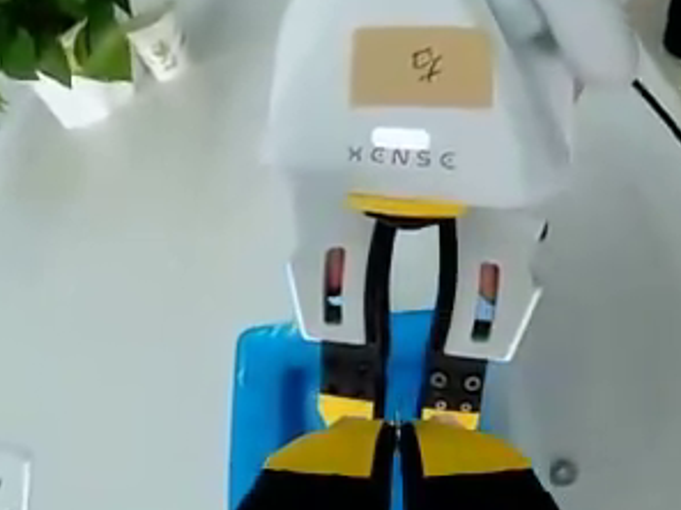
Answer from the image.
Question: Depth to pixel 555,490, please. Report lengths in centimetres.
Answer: It's 22.6cm away.

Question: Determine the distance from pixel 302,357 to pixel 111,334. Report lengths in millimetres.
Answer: That's roughly 170mm.

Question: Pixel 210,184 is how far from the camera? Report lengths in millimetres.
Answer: 414mm from the camera.

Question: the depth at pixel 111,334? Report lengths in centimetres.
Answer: Roughly 35.1cm.

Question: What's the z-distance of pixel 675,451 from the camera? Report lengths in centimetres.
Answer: Around 21.3cm.

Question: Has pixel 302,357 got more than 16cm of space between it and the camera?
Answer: yes

